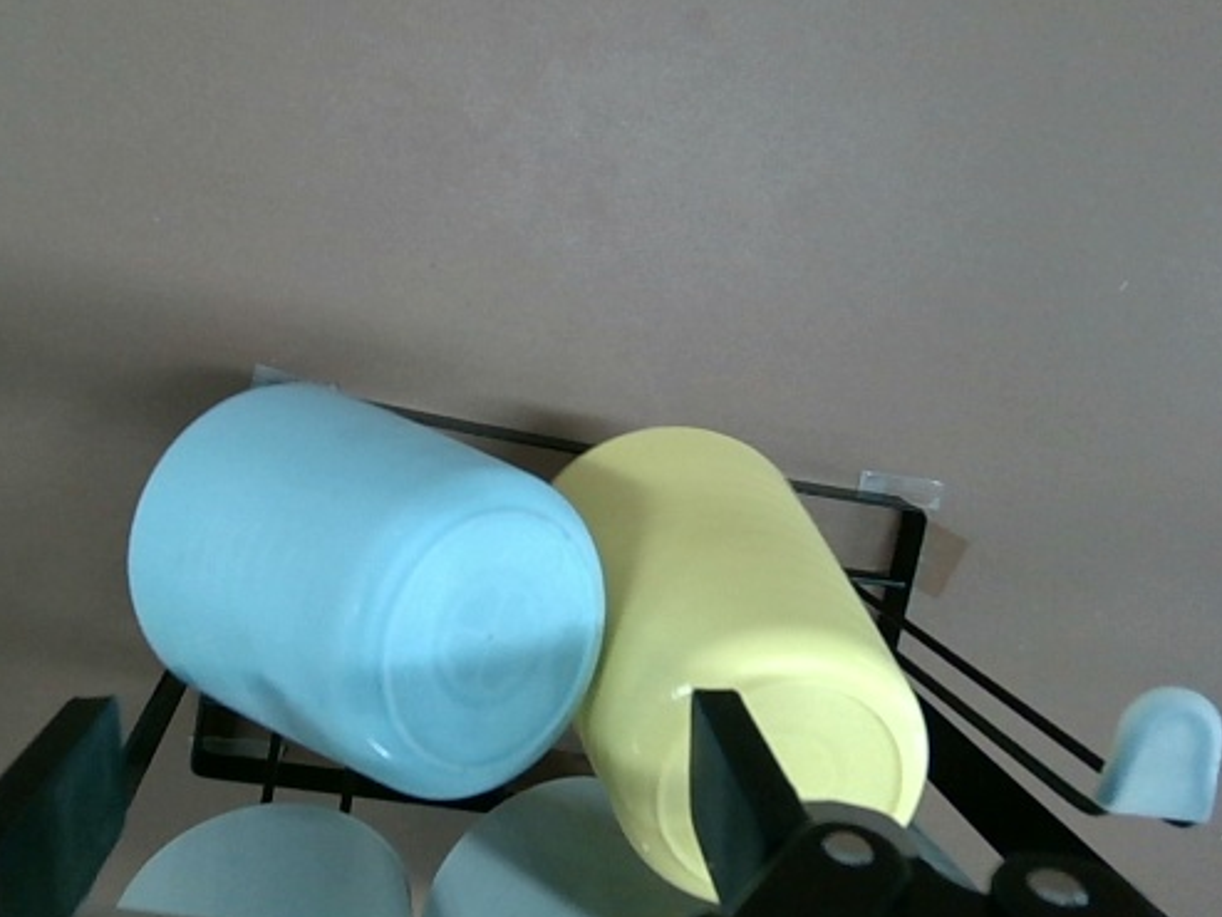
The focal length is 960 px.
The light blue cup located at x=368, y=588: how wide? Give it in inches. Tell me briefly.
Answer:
The breadth of the light blue cup located at x=368, y=588 is about 2.5 in.
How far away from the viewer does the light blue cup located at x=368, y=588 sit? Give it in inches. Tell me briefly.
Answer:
The range from the camera to the light blue cup located at x=368, y=588 is 6.3 in.
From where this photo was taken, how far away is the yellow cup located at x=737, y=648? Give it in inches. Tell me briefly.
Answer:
The yellow cup located at x=737, y=648 lies at roughly 6.6 in from the camera.
